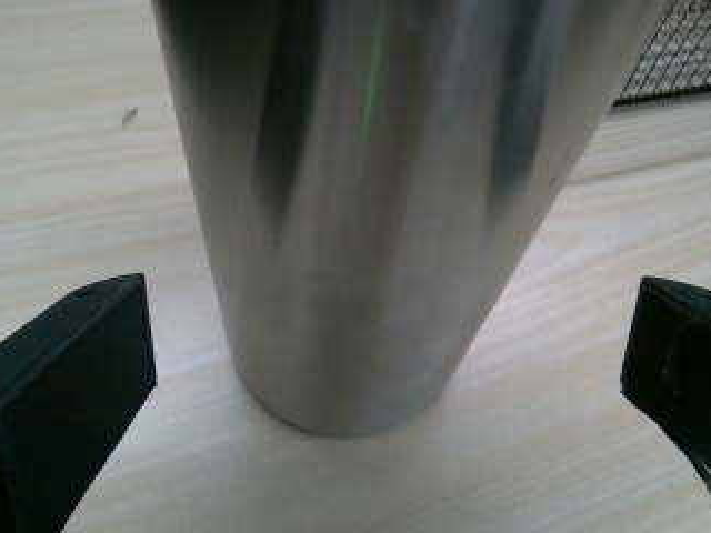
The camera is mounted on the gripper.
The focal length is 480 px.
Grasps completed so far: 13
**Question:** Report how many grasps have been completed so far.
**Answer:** 13 grasps

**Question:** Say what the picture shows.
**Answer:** A shiny silver metal tumbler-like object stands on a pale wood-grain surface between two black gripper fingers, with a bit of dark mesh in the upper right corner.

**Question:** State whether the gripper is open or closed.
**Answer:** The gripper is open, with its two fingers spread apart.

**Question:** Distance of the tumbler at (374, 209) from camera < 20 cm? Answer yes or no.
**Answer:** yes

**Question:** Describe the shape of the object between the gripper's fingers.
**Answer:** A cylinder, narrowing toward its base

